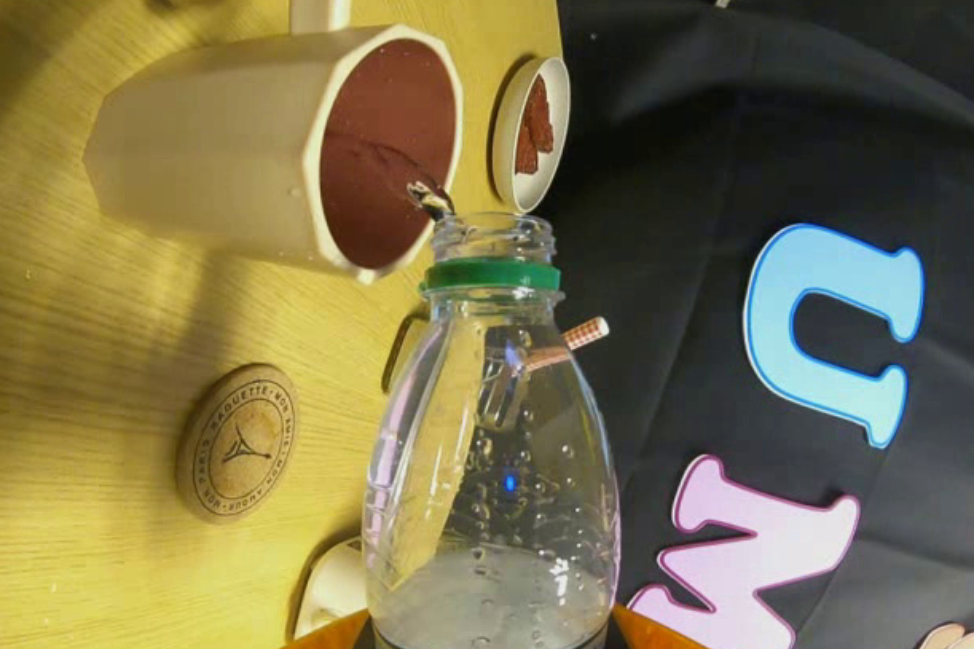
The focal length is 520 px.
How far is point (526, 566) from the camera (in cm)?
9.8
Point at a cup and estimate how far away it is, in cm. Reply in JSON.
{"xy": [265, 139], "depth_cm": 8.1}
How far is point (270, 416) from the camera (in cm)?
26.8
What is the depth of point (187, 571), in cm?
22.7
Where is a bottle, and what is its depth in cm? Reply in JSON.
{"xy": [491, 533], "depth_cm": 9.8}
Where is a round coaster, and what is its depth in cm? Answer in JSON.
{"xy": [236, 429], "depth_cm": 24.2}
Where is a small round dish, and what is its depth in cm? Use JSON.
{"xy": [534, 187], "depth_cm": 58.9}
